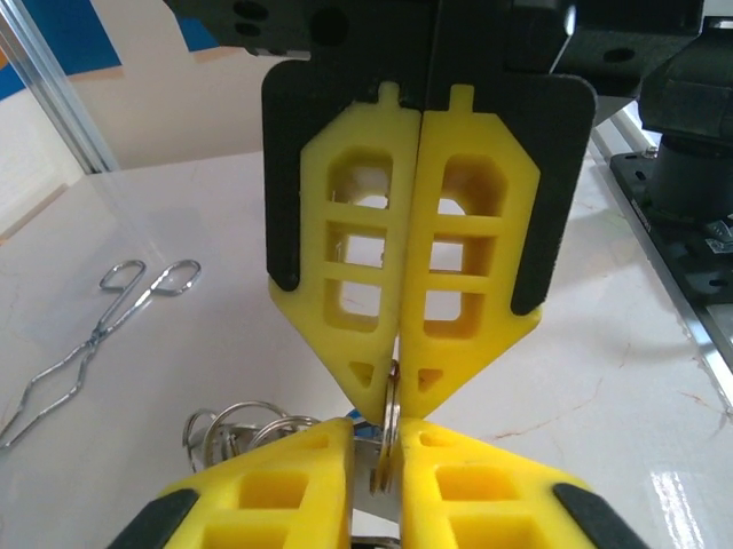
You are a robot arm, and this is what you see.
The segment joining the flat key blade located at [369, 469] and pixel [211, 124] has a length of 71 cm.
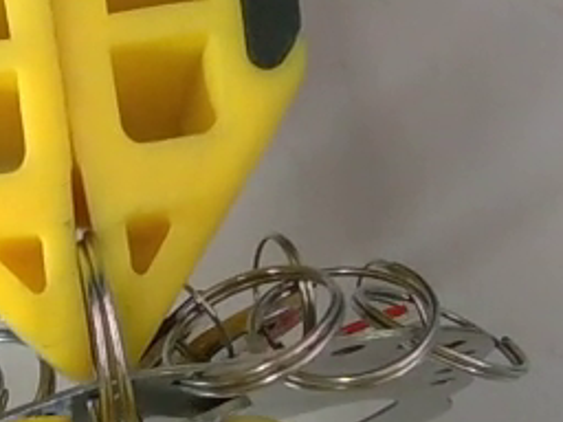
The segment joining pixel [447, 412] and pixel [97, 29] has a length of 24 cm.
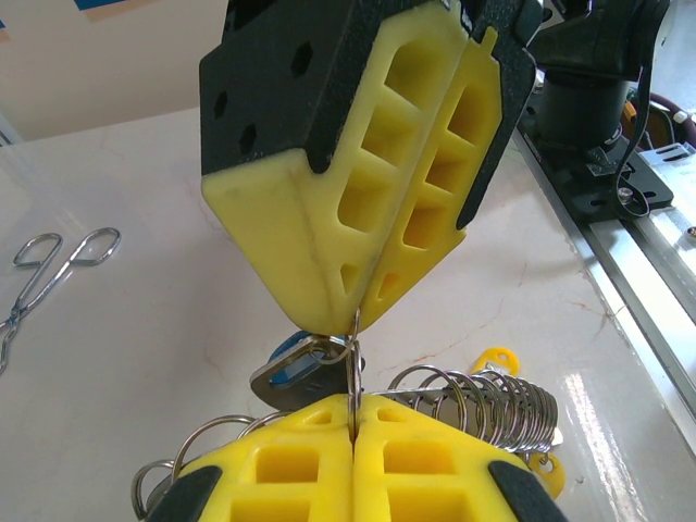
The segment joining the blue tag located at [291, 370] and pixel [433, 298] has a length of 21 cm.
